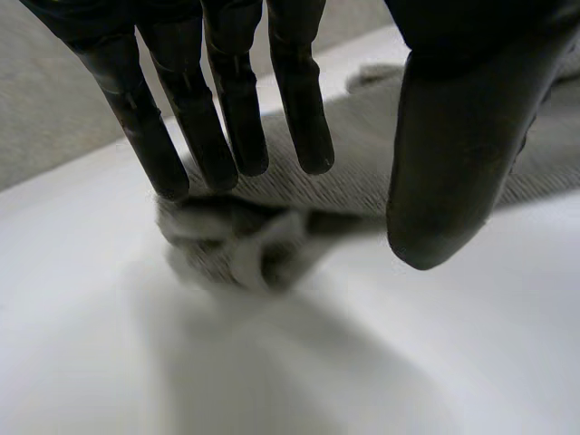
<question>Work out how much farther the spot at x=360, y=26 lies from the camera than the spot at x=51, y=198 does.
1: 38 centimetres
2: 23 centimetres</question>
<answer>1</answer>
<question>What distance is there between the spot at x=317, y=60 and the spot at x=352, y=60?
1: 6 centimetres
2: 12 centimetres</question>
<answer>2</answer>
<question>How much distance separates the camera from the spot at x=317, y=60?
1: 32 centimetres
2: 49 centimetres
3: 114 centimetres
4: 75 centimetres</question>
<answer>4</answer>
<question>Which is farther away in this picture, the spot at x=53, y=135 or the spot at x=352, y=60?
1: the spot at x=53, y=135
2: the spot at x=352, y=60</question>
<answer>2</answer>
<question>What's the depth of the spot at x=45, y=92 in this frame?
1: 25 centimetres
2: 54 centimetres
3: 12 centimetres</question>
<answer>2</answer>
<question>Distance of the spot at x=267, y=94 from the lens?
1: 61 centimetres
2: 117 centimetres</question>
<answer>1</answer>
